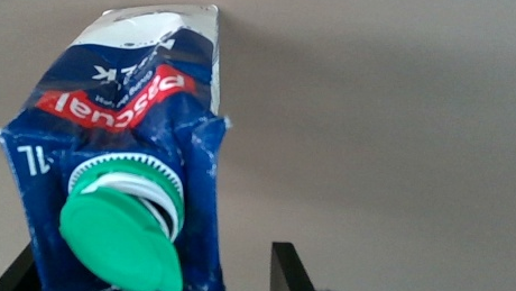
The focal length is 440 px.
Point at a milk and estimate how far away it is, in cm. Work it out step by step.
Location: (135, 154)
Opposite edges: (20, 195), (217, 177)
Size in the image = sqrt((217 - 20)^2 + (195 - 177)^2) = 198 px
Real size: about 5.0 cm
Depth = focal length * real size / size in the image = 440 * 5.0 / 198 = 11.1 cm
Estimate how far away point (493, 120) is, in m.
0.299
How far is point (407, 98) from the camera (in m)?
0.296
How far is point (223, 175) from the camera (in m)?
0.324
